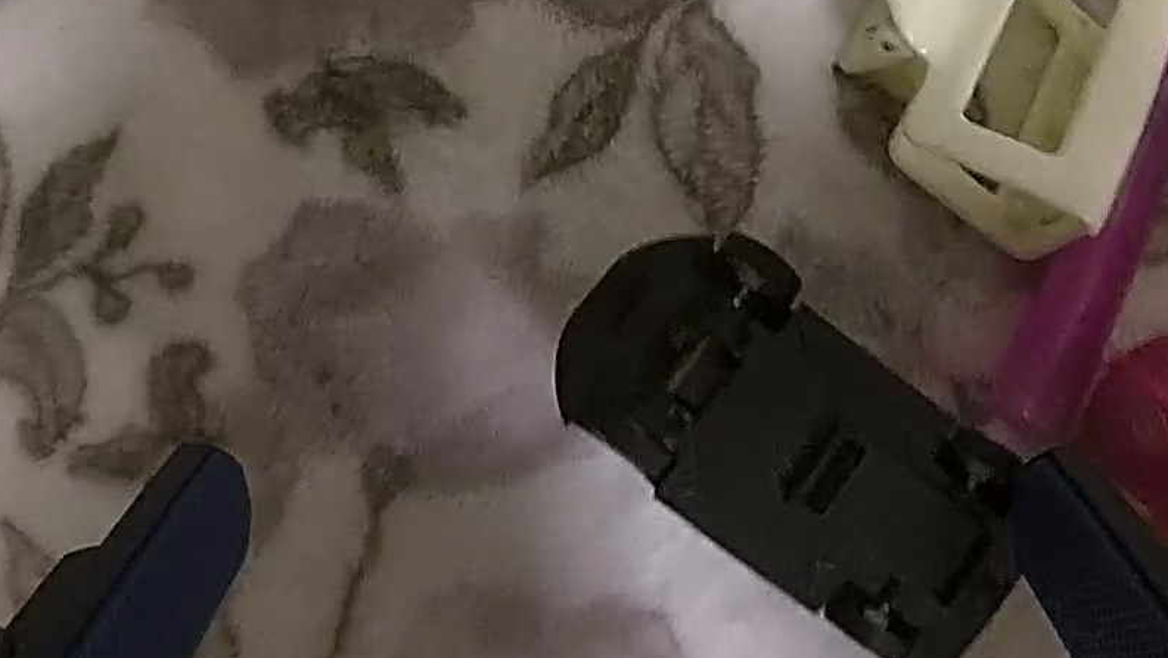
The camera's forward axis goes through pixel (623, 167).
Prompt: camera frame is x right, y down, z forward. where is the black toy car, in m?
Response: (0.021, 0.035, 0.119)

Prompt: Taking the camera as the origin, where is the purple tube? Express it as x, y, z in m along x right, y down, z forward.
Response: (0.079, 0.011, 0.136)

Prompt: Determine the vector, in m, from the camera's origin to the cream hair clip, with components along x right, y down, z forward.
Response: (0.074, -0.020, 0.155)

